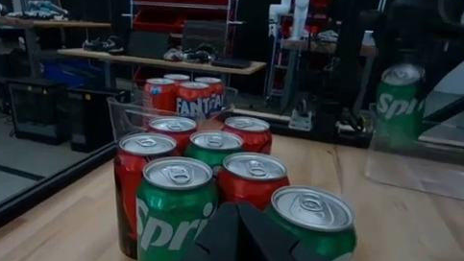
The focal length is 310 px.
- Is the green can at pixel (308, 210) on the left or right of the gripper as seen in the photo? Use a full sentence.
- The lateral correction needed for the green can at pixel (308, 210) is to the right.
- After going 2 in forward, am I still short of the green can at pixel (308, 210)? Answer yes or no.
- Yes.
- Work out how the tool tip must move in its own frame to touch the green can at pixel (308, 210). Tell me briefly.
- Move 2.4 in right, 1.9 in down and 3.6 in forward.
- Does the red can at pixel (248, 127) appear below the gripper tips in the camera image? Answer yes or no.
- No.
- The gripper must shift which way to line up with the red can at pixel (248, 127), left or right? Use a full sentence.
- To bring the tool in line with the red can at pixel (248, 127), nudge it right.
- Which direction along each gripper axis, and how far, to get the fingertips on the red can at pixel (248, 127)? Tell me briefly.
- Move 1.6 in right, 1.2 in down and 10.4 in forward.
